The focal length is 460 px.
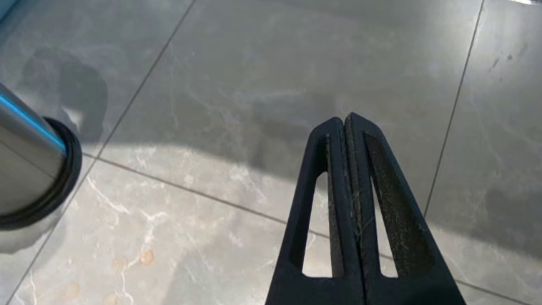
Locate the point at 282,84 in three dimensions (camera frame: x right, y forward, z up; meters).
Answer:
(0.025, 0.898, 0.133)

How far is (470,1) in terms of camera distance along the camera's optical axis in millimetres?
915

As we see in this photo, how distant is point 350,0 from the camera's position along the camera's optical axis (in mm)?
966

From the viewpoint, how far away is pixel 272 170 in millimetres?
820

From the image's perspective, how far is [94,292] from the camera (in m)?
0.78

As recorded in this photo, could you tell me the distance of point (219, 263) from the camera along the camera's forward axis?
762 millimetres

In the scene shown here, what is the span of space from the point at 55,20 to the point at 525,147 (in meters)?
1.01

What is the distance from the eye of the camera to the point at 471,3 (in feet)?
2.99

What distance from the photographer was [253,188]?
811mm

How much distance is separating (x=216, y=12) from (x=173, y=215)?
45.7 centimetres

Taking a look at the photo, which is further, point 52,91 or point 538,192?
point 52,91

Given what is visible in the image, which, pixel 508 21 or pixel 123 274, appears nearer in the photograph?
pixel 123 274

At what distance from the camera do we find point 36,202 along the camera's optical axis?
837 millimetres

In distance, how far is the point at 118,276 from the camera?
2.567 ft

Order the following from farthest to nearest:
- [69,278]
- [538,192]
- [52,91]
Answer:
[52,91] → [69,278] → [538,192]

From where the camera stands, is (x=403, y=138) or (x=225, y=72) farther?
(x=225, y=72)

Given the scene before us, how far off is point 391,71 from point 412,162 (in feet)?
0.65

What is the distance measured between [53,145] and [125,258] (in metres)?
0.24

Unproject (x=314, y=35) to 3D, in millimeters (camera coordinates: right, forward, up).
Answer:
(92, 938, 240)

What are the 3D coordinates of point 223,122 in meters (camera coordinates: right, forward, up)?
(-0.088, 0.881, 0.057)

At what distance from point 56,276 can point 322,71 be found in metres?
0.60

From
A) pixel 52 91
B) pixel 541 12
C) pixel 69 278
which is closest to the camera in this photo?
pixel 69 278

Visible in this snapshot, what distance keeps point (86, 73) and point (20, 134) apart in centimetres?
25.8
